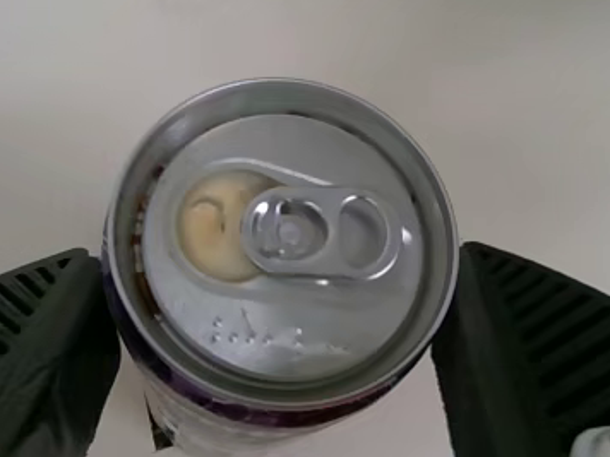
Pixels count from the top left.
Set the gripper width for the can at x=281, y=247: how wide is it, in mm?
58 mm
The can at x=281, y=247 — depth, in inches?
4.2 in
